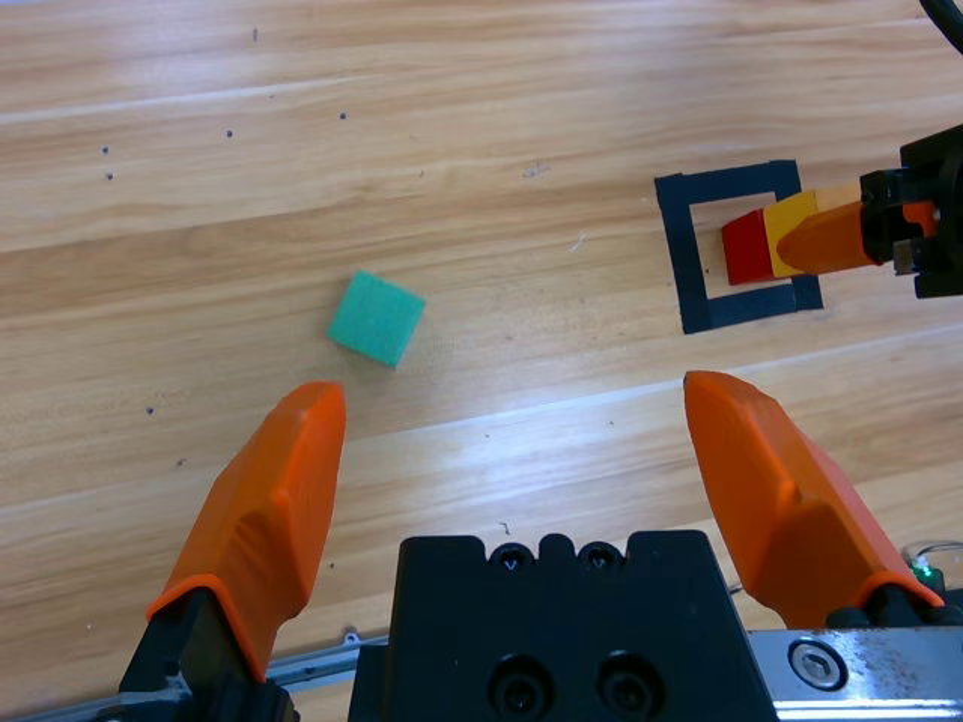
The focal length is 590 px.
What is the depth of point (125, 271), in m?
0.336
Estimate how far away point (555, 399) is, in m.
0.366
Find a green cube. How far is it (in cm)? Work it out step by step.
Position in the image: (376, 319)
Edges: (342, 302), (412, 335)
Size in the image = √((412 − 342)² + (335 − 302)²) = 77 px
Real size ≈ 4.0 cm
Depth = focal length × real size / size in the image = 590 × 4.0 / 77 = 30.6 cm
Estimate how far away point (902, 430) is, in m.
0.396
